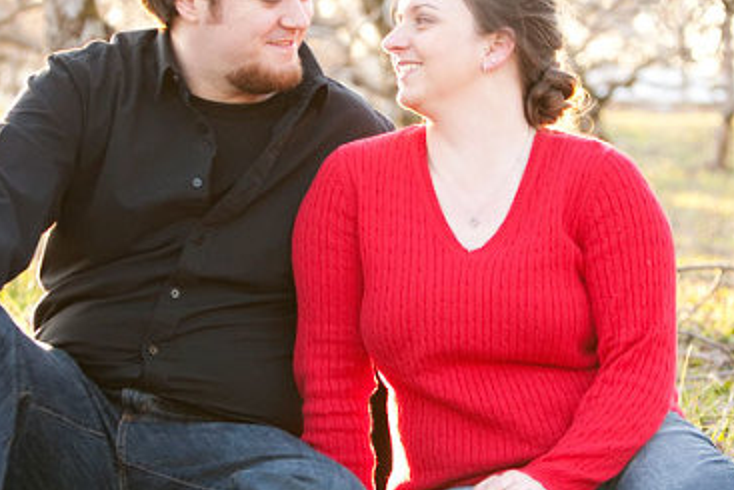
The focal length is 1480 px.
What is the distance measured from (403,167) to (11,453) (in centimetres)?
112

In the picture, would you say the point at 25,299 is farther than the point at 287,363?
Yes

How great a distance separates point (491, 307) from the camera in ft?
11.1

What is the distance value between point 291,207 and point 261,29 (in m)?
0.45

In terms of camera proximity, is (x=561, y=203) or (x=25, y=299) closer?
(x=561, y=203)

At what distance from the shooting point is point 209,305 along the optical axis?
3.65m

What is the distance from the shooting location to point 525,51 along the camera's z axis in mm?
3556

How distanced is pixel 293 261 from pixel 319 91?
1.48 ft

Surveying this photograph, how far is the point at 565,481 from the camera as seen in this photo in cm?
326

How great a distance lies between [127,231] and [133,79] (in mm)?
390

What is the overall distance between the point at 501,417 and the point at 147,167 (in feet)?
3.48

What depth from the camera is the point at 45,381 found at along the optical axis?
3374 mm

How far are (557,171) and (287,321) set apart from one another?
79 cm

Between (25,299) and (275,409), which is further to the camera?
(25,299)

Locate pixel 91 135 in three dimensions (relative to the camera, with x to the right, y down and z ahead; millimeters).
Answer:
(-670, -269, 3650)

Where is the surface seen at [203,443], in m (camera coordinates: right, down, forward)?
(-0.38, 0.46, 3.53)

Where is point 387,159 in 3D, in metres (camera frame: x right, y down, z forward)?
(0.05, -0.21, 3.59)

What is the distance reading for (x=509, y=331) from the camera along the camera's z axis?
133 inches

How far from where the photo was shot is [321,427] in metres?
3.58

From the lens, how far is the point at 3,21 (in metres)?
14.5

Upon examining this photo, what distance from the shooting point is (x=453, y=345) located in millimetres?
3402
